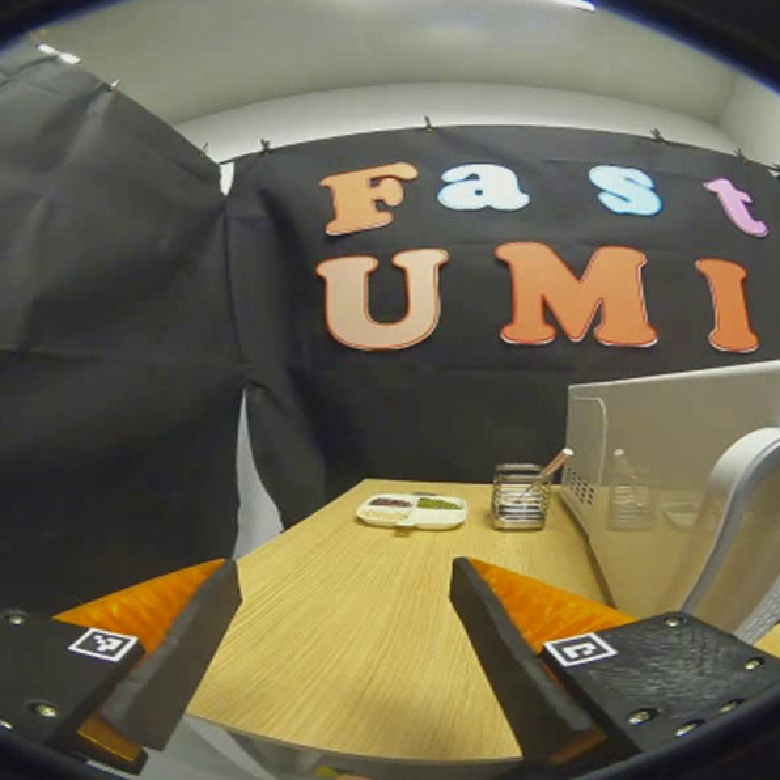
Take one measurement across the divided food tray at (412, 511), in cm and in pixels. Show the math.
True span ≈ 16.7 cm
Edge pixels: (358, 508), (466, 513)
Span in pixels = √((466 − 358)² + (513 − 508)²) = 108 px
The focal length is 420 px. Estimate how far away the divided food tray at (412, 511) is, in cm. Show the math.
Distance from the camera = focal length × true span / span in pixels = 420 × 16.7 / 108 = 64.9 cm
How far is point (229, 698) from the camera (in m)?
0.197
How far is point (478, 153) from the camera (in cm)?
92.5
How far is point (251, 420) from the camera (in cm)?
114.1
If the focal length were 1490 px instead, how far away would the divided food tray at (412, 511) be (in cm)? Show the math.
Distance from the camera = focal length × true span / span in pixels = 1490 × 16.7 / 108 = 230.4 cm
